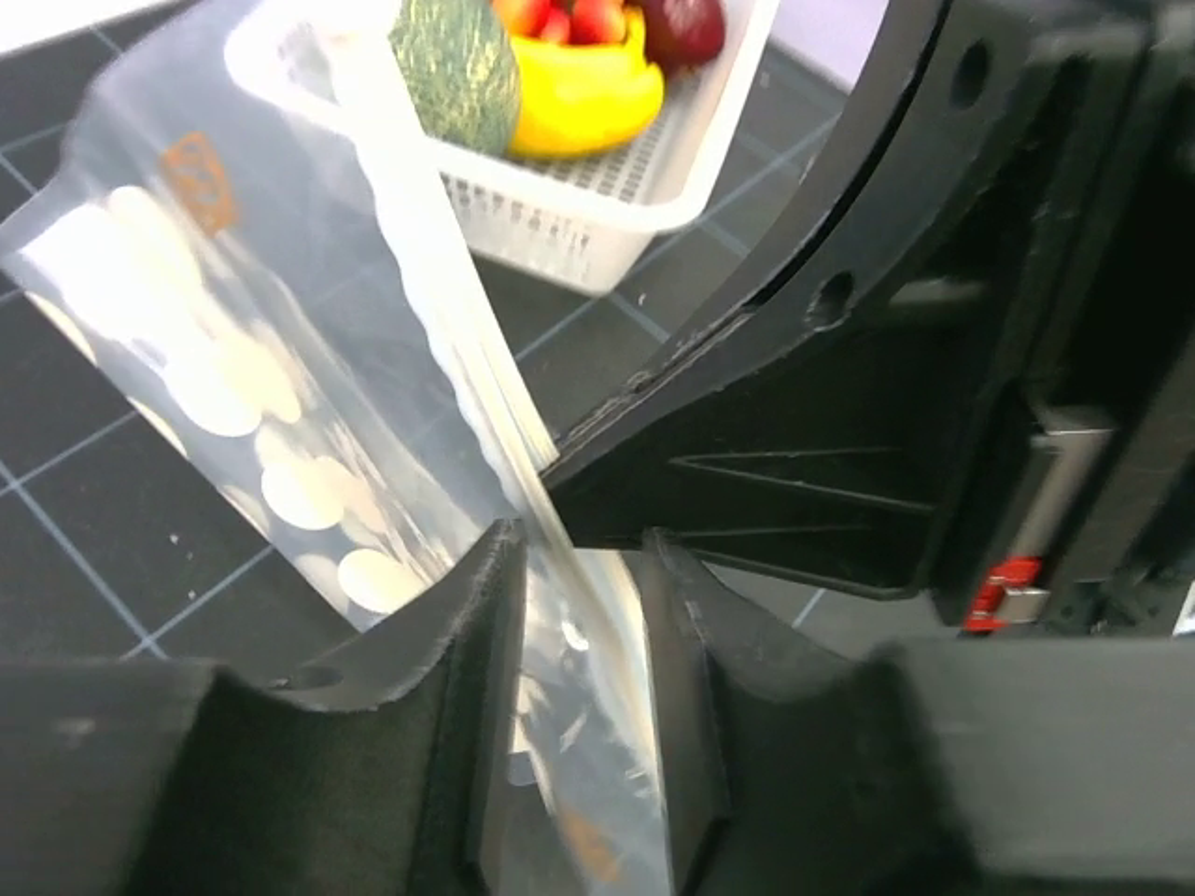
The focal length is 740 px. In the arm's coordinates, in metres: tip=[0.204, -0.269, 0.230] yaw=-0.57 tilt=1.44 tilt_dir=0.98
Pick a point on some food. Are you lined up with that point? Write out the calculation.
Food: at (450, 45)
Spot straight below the gripper: (582, 541)
Error right in the image ≈ -0.057 m
Error up in the image ≈ 0.310 m
Image right, in the arm's axes = (cos(yaw), sin(yaw)) = (cos(-0.57), sin(-0.57)) = (0.842, -0.540)
Image up, in the arm's axes = (-sin(yaw), cos(yaw)) = (0.540, 0.842)
Move = error right × image right + error up × image up = -0.057 × (0.842, -0.540) + 0.310 × (0.540, 0.842) = (0.119, 0.292) m
Target = tip + move = (0.204, -0.269) + (0.119, 0.292) = (0.323, 0.023) m
Length of the move = √(0.119² + 0.292²) = 0.315 m
Lined up (within 0.02 m)? 0.315 ≥ 0.02, so no
